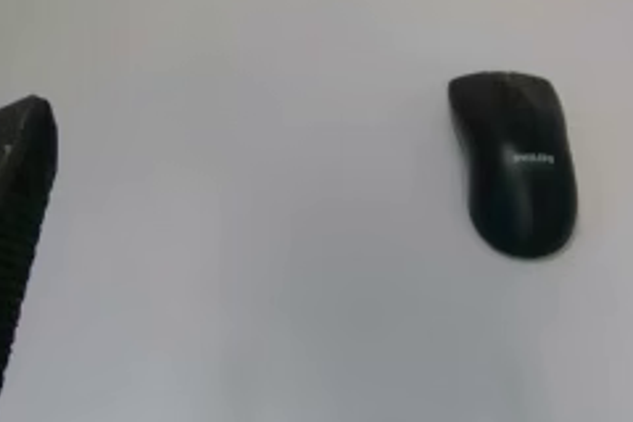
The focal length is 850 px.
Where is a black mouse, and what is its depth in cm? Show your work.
Pixel: (507, 106)
Opposite edges: (470, 172), (569, 154)
Size in the image = √((569 - 470)² + (172 - 154)²) = 101 px
Real size ≈ 4.9 cm
Distance from the camera = focal length · real size / size in the image = 850 · 4.9 / 101 = 41.2 cm
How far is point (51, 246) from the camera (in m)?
0.415
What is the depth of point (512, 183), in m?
0.418
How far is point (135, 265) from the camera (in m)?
0.410
